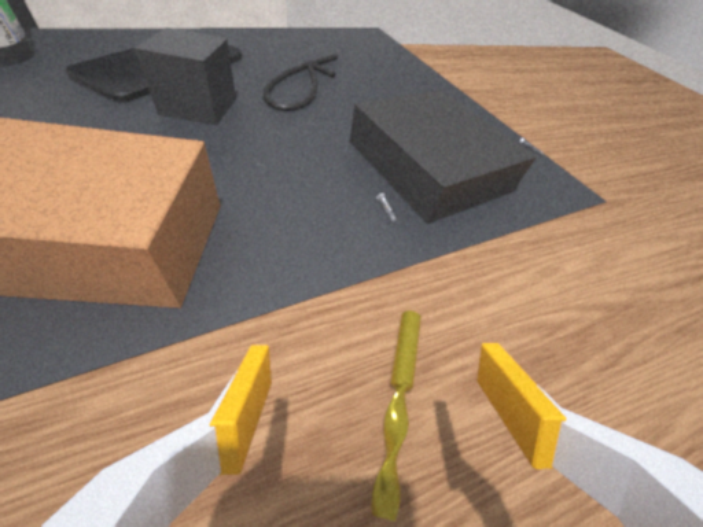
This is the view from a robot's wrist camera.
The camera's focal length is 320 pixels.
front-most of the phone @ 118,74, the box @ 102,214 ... The box.
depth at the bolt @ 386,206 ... 236 mm.
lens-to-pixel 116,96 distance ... 279 mm.
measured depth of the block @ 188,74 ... 250 mm.
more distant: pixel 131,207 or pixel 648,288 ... Pixel 648,288.
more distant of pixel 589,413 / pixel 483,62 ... Pixel 483,62.
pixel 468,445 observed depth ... 149 mm.
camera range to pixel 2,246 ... 131 mm.
